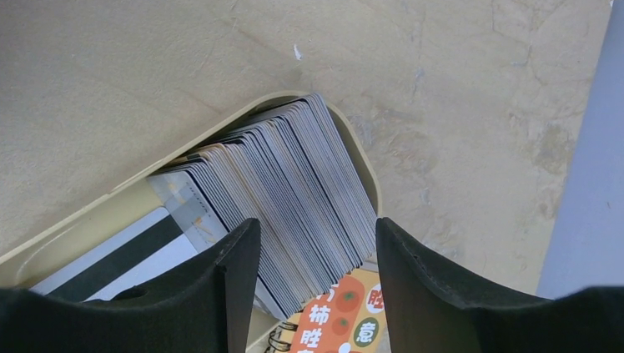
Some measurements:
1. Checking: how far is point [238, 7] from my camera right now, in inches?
About 7.6 inches.
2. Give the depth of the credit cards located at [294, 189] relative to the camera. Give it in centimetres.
It's roughly 15.7 centimetres from the lens.
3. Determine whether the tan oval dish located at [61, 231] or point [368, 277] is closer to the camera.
That would be the tan oval dish located at [61, 231].
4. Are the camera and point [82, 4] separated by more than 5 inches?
Yes
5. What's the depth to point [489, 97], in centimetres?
Somewhere near 27.6 centimetres.
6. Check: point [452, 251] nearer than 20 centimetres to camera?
No
